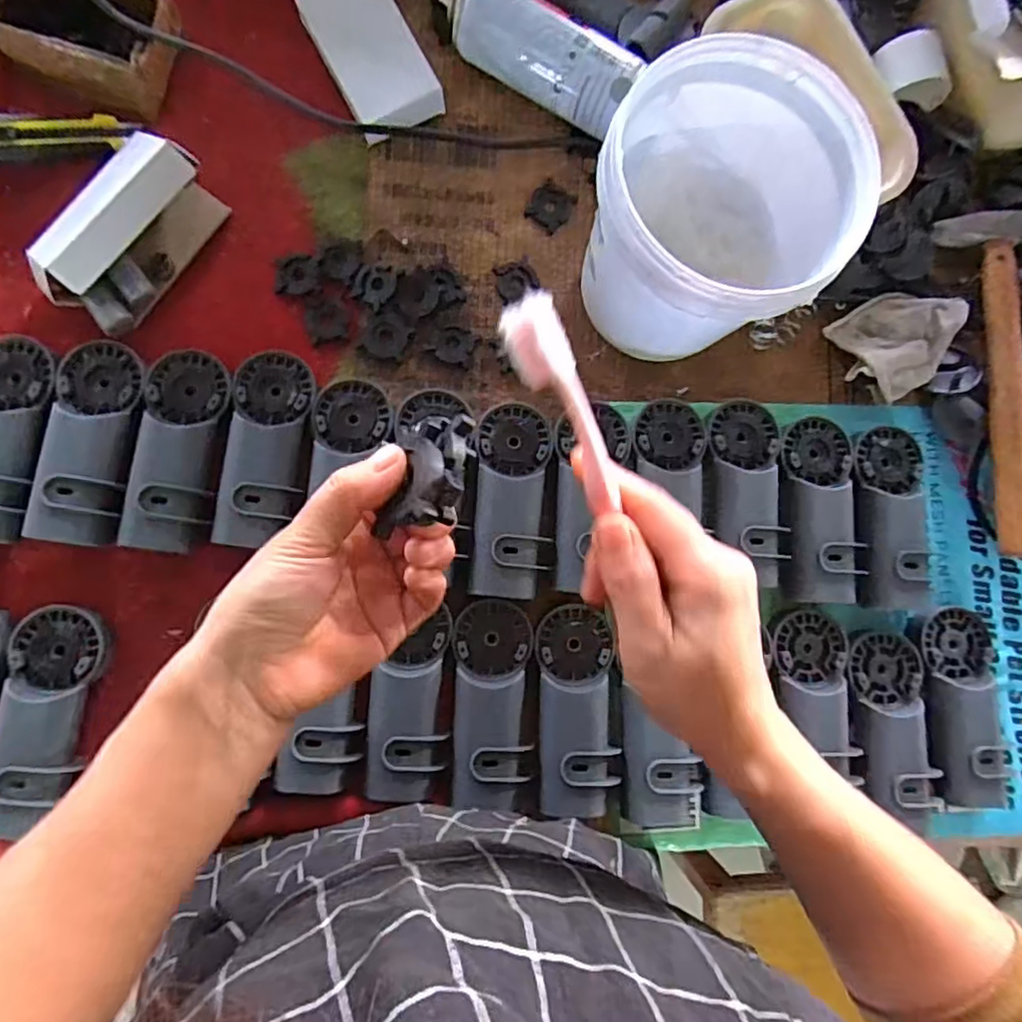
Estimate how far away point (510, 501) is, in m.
0.50
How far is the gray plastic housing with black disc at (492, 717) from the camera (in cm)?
49.4
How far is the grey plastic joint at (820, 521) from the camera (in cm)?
53.4
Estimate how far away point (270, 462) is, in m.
0.49
